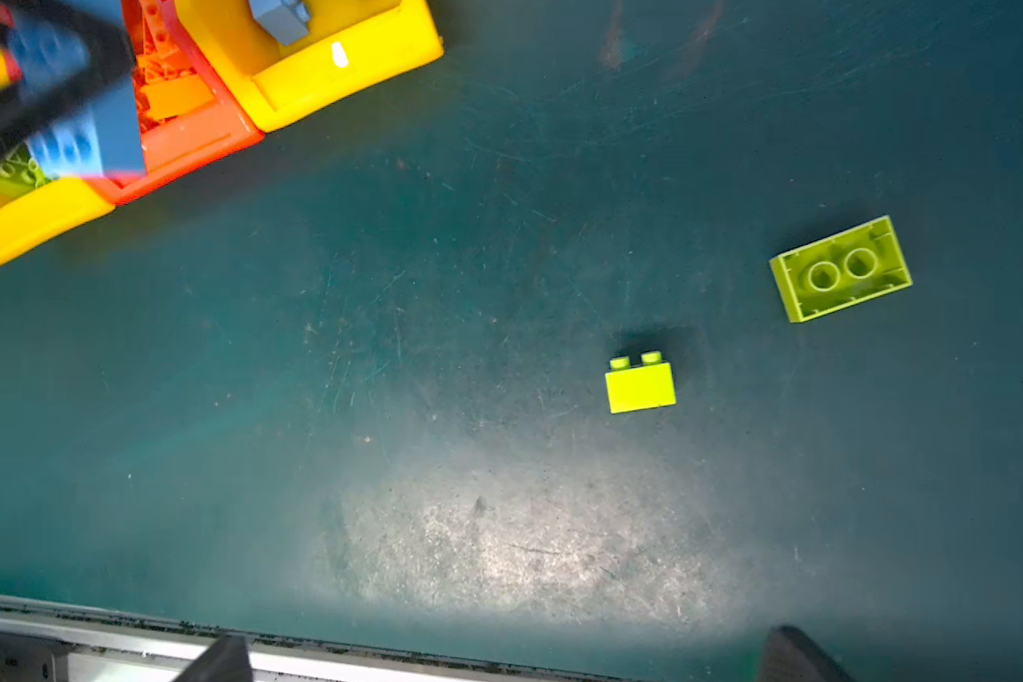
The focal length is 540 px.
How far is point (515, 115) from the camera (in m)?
0.31
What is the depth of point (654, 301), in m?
0.29
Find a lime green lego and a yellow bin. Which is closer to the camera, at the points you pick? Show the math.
Lime green lego: at (847, 269), depth ≈ 25.3 cm
Yellow bin: at (373, 39), depth ≈ 29.5 cm
Compare the depths: 25.3 < 29.5
Closer to the camera: lime green lego
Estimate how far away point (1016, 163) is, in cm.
25.2
